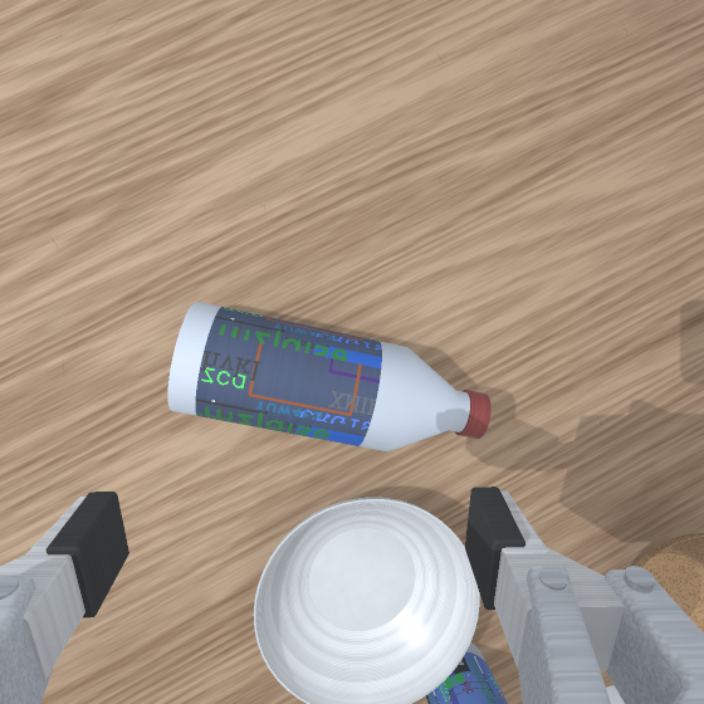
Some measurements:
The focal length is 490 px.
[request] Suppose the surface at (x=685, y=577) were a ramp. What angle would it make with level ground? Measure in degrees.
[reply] ~0°
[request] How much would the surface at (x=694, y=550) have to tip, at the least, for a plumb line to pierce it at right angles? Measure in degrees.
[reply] ~39°
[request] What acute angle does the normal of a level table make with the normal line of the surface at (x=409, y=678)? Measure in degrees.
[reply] ~54°
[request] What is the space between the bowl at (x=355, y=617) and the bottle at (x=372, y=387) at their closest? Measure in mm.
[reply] ~31 mm
